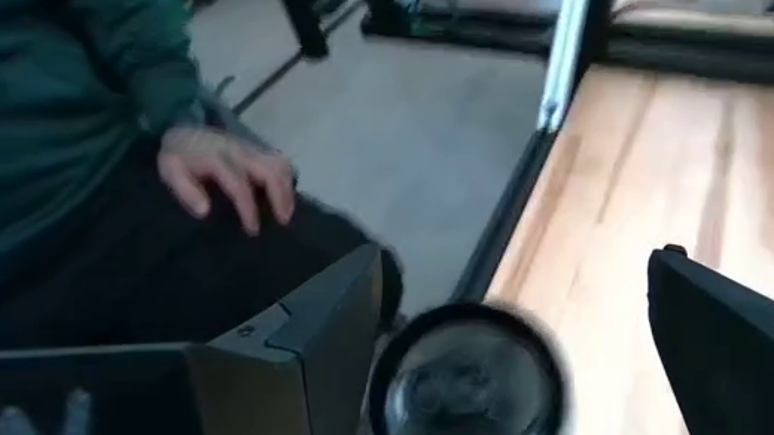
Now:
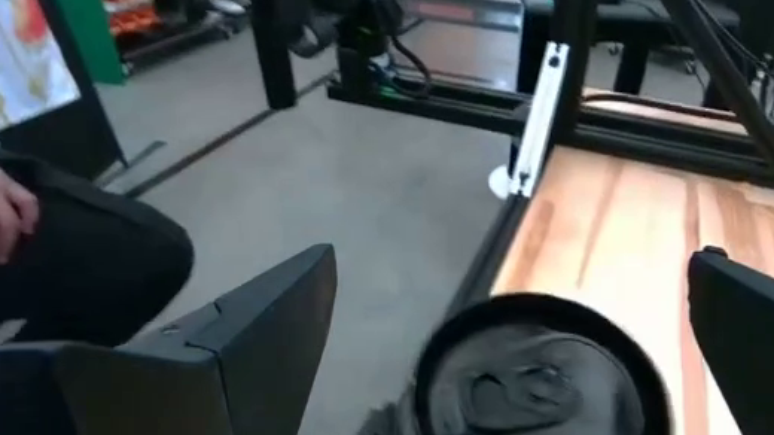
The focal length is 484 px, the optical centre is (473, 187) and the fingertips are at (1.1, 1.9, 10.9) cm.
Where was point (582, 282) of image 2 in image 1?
[604, 216]
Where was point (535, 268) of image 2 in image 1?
[559, 205]
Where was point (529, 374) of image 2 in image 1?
[459, 375]
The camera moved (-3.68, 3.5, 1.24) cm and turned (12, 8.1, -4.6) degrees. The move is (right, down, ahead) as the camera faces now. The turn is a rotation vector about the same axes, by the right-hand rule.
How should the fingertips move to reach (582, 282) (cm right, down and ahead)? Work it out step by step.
Match in image 1: (604, 216)
Lens distortion: small
Without the rotation = (604, 216) rotated by (-12, -8.1, 4.6) degrees = (529, 326)
Shift in x = 529 - 582 = -53 px
Pixels from centre = 529 - 473 = 56 px
Depth = (focal length * move right - pixels from centre * move ahead) / shift = (484 * (-3.68) - 56 * 1.24) / (-53) = (-1781.12 - 69.44) / (-53) = -1850.56 / (-53) = 34.9 cm
Right of the camera = (x - centre x) * depth / focal length = (582 - 473) * 34.9 / 484 = 7.9 cm
Down from the camera = (y - centre y) * depth / focal length = (282 - 187) * 34.9 / 484 = 6.9 cm
Offset = (right, down, depth) - fingertips = (7.9, 6.9, 34.9) - (1.1, 1.9, 10.9) = (6.8, 5.0, 24.0) cm
Is that point where the fingertips would close? no
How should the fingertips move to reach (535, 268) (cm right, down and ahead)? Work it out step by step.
Match in image 1: (559, 205)
Lens distortion: small
Without the rotation = (559, 205) rotated by (-12, -8.1, 4.6) degrees = (485, 312)
Shift in x = 485 - 535 = -50 px
Pixels from centre = 485 - 473 = 12 px
Depth = (focal length * move right - pixels from centre * move ahead) / shift = (484 * (-3.68) - 12 * 1.24) / (-50) = (-1781.12 - 14.88) / (-50) = -1796 / (-50) = 35.9 cm
Right of the camera = (x - centre x) * depth / focal length = (535 - 473) * 35.9 / 484 = 4.6 cm
Down from the camera = (y - centre y) * depth / focal length = (268 - 187) * 35.9 / 484 = 6.0 cm
Offset = (right, down, depth) - fingertips = (4.6, 6.0, 35.9) - (1.1, 1.9, 10.9) = (3.5, 4.1, 25.0) cm
Is that point where the fingertips would close? no
